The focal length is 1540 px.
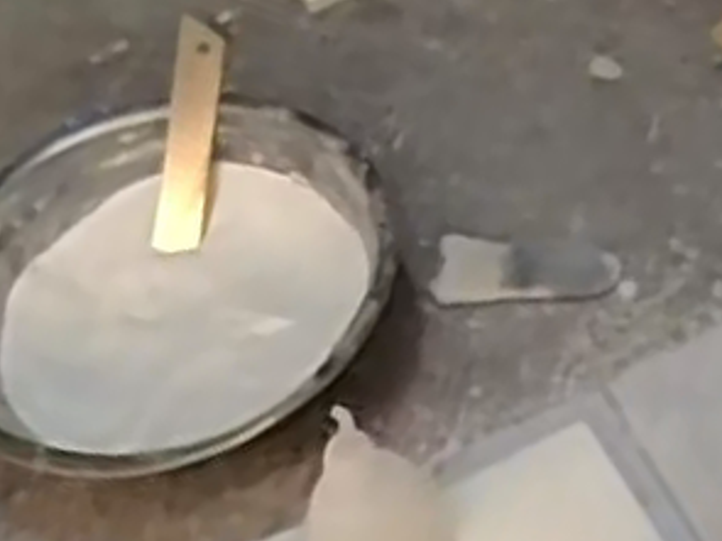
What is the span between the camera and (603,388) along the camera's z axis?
554 millimetres

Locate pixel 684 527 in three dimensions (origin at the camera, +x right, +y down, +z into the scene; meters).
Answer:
(0.106, 0.086, 0.505)

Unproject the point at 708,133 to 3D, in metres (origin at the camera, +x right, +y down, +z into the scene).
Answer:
(0.145, -0.057, 0.634)

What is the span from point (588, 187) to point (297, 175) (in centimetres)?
11.7

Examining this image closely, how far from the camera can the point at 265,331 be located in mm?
576

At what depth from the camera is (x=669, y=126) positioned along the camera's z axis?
0.640 m

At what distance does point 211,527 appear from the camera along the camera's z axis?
561 mm

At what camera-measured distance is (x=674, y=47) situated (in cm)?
67.4

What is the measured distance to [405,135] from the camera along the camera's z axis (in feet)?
2.132

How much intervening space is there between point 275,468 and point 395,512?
0.110 meters

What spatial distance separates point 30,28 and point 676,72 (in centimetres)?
30.1

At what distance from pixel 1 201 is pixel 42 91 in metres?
0.119

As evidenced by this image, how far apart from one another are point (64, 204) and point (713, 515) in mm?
282

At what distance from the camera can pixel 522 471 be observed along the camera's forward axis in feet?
1.726

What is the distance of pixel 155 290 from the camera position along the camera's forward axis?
2.009 feet

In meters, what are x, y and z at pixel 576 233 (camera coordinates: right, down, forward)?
(0.085, -0.014, 0.607)

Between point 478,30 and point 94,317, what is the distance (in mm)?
216

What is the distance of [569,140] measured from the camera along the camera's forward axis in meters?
0.646
